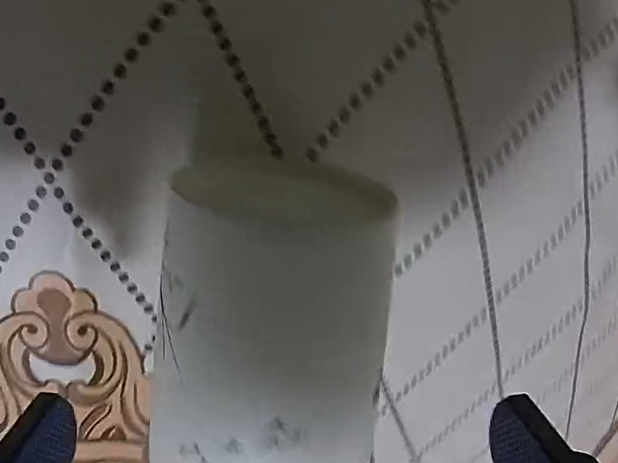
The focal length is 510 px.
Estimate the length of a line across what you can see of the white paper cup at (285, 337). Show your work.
Actual size ≈ 5.3 cm
Opposite edges: (157, 326), (385, 346)
Size in the image = sqrt((385 - 157)^2 + (346 - 326)^2) = 229 px
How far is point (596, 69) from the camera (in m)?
0.16
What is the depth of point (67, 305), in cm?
15.1
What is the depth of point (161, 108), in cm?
12.8
